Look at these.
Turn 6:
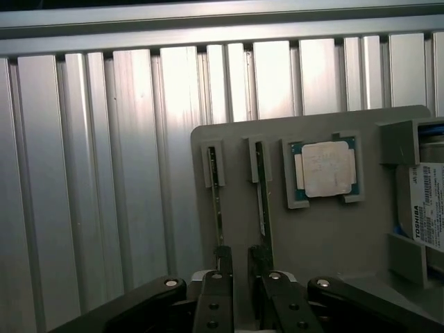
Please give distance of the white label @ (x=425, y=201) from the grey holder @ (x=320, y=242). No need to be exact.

3 in

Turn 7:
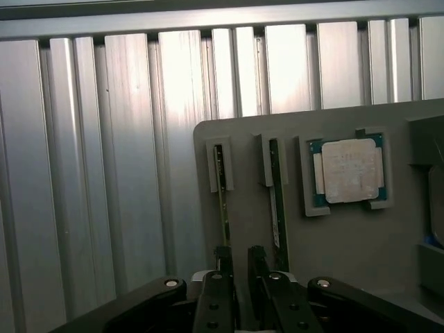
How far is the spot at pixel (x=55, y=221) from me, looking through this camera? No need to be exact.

8 in

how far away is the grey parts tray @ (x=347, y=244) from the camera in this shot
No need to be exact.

8 in

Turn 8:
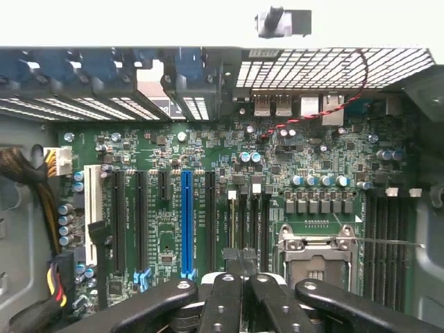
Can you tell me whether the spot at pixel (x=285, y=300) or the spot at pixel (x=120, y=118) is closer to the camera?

the spot at pixel (x=285, y=300)

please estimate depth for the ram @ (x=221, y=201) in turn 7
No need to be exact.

7 in

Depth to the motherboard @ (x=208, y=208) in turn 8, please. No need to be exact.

10 in

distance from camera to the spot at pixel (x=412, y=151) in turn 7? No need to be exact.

8 in

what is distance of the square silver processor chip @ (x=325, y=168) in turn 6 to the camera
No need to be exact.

9 in

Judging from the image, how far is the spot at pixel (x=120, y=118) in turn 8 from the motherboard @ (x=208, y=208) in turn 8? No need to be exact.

4 in

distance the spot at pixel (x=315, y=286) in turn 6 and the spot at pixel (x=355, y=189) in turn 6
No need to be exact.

6 in

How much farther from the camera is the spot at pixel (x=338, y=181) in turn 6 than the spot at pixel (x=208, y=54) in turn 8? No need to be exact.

3 in

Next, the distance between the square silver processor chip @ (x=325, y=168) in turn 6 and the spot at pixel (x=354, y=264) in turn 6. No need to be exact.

4 in

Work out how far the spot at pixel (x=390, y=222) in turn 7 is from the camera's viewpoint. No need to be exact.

8 in

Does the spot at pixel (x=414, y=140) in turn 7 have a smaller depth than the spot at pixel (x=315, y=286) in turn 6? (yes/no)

no

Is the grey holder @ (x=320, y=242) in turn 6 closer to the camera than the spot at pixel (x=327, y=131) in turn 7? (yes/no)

no

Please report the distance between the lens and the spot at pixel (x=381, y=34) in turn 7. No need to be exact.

8 in

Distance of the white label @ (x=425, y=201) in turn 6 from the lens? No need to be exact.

8 in

